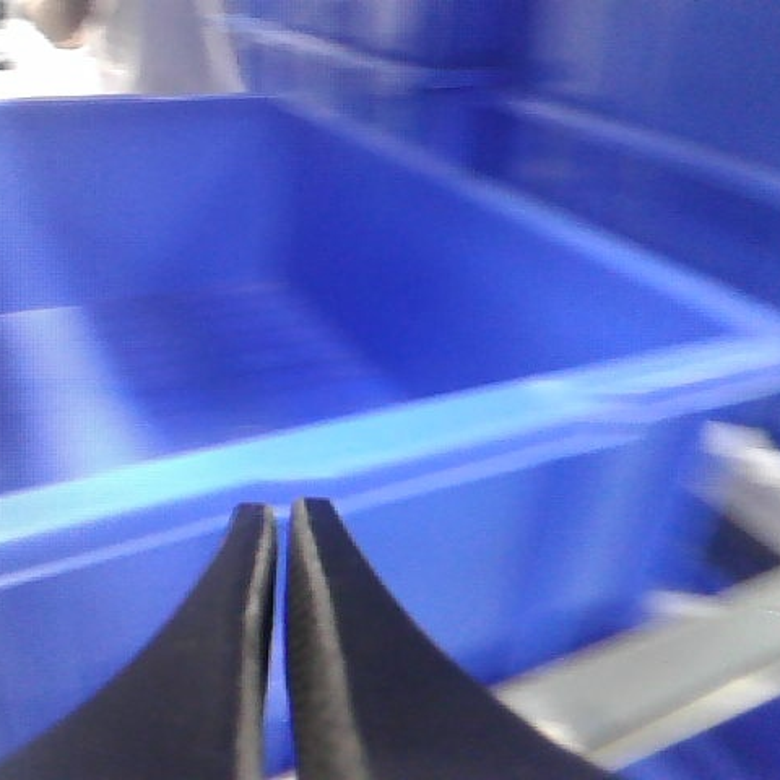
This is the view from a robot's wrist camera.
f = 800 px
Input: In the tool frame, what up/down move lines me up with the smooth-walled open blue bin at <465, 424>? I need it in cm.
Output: down: 3.9
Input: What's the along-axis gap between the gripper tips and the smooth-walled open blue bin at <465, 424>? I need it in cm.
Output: 12.0
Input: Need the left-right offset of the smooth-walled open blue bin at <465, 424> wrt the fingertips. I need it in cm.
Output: right: 5.7
